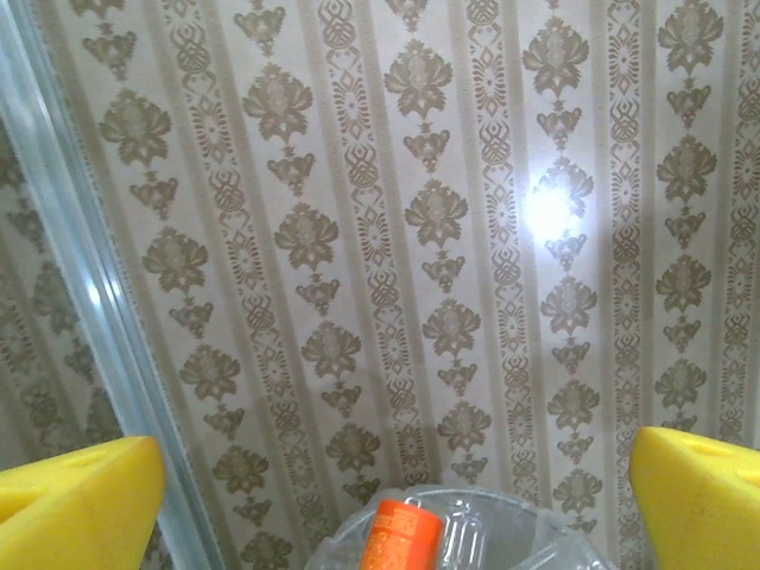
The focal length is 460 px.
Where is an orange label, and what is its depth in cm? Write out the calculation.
Pixel: (401, 543)
Endpoints: (371, 533), (438, 549)
Span in pixels = sqrt((438 - 371)^2 + (549 - 533)^2) = 69 px
Physical span ≈ 5.4 cm
Depth = focal length * physical span / span in pixels = 460 * 5.4 / 69 = 36.0 cm
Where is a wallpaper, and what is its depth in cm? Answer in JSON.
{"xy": [436, 240], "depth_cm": 50.9}
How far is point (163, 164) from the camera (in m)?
0.47
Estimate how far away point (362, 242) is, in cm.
50.4
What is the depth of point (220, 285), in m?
0.51
